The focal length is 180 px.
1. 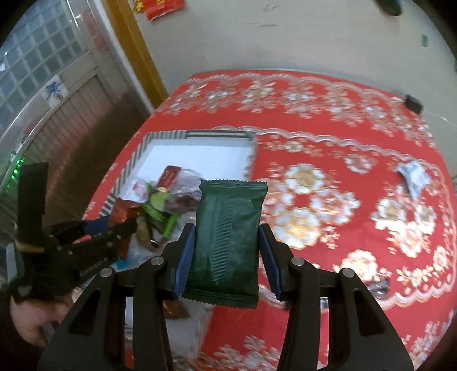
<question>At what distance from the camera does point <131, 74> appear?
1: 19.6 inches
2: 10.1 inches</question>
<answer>1</answer>
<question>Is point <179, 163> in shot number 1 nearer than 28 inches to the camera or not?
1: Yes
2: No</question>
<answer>1</answer>
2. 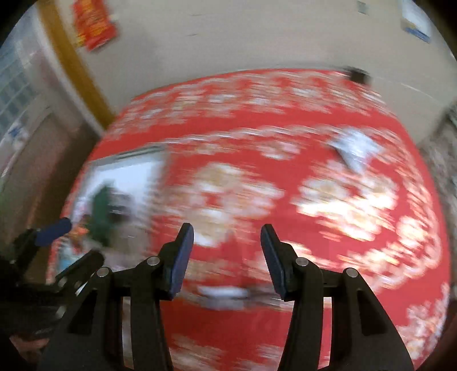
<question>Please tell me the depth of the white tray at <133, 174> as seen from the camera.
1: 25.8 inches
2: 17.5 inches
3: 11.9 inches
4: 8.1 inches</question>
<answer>3</answer>
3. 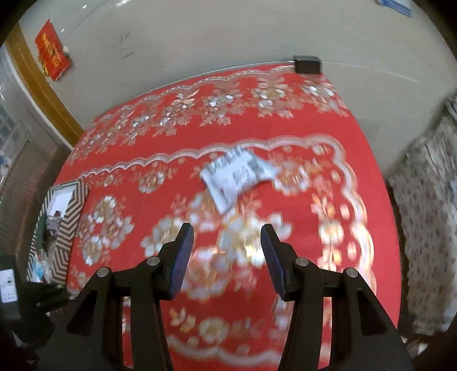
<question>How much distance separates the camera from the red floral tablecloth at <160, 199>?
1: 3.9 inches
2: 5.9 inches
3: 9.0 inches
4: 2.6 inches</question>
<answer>3</answer>
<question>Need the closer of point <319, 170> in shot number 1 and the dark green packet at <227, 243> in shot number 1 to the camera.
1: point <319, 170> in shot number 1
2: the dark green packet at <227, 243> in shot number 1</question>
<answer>2</answer>
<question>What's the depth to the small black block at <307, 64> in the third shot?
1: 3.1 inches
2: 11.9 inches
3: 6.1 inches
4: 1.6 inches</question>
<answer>2</answer>
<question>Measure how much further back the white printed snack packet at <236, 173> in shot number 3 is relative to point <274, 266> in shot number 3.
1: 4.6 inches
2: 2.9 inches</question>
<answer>1</answer>
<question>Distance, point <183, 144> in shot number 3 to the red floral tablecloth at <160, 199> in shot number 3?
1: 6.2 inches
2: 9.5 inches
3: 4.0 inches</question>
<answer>3</answer>
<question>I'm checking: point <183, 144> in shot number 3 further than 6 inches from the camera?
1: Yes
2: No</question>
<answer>1</answer>
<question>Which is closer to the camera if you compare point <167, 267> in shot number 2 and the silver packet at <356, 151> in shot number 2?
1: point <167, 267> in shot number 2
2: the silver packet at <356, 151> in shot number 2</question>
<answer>1</answer>
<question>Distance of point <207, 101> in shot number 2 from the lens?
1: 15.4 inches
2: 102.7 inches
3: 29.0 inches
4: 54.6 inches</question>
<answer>1</answer>
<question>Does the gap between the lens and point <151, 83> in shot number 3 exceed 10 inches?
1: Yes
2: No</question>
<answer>1</answer>
